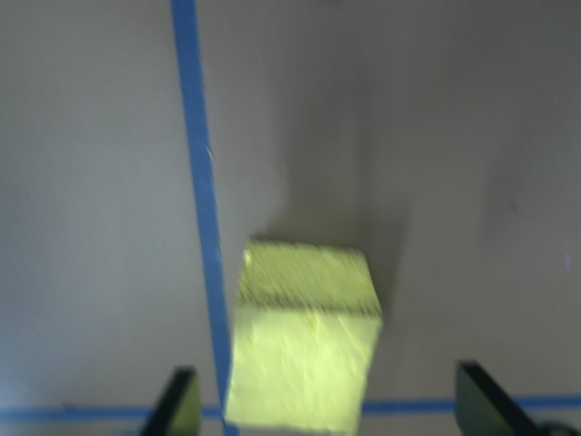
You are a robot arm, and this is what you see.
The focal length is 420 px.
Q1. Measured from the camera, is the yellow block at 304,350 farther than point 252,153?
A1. No

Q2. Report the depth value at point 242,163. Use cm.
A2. ~20.0 cm

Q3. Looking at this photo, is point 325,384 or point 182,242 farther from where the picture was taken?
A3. Point 182,242

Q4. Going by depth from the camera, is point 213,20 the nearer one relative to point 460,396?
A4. No

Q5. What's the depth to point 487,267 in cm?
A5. ~22.0 cm

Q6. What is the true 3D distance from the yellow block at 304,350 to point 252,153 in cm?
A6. ~9.2 cm

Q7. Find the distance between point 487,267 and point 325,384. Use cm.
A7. ~10.9 cm

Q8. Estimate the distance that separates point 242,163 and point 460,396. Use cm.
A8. ~13.2 cm

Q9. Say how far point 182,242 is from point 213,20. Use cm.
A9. ~10.6 cm

